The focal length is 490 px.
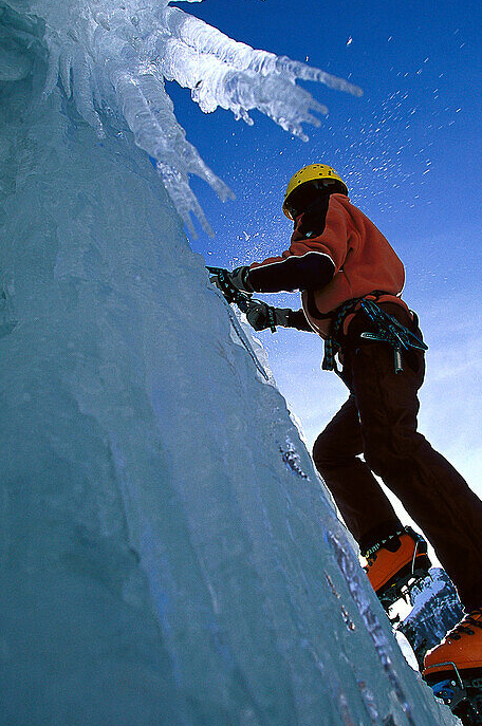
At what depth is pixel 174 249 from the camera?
1163 mm

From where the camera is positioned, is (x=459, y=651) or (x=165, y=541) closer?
(x=165, y=541)

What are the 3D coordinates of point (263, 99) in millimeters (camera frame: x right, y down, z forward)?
(59, -628, 1179)

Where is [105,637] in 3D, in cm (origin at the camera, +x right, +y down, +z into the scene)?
(-15, 32, 57)

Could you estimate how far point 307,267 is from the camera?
2.03 m

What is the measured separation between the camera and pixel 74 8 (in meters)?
1.35

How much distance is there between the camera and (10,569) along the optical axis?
2.02 feet

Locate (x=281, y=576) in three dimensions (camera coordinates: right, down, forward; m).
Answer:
(0.06, 0.31, 0.70)

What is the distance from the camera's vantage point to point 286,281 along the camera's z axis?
2.00 metres

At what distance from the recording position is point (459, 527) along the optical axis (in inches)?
65.6

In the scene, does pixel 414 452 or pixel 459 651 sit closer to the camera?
pixel 459 651

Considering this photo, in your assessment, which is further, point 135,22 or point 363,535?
point 363,535

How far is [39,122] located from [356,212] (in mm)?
1538

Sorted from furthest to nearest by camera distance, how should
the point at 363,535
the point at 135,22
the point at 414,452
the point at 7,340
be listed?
the point at 363,535
the point at 414,452
the point at 135,22
the point at 7,340

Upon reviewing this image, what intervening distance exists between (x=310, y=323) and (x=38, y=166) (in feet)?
5.18

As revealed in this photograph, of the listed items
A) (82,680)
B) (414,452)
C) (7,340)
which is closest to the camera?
(82,680)

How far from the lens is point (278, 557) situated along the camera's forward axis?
2.39ft

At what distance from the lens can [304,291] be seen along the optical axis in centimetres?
232

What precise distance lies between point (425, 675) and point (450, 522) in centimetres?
49

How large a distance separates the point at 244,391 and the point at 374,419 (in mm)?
1052

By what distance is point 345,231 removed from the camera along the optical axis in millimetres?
2204

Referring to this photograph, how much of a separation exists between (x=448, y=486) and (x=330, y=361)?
0.80m

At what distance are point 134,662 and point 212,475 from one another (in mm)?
291
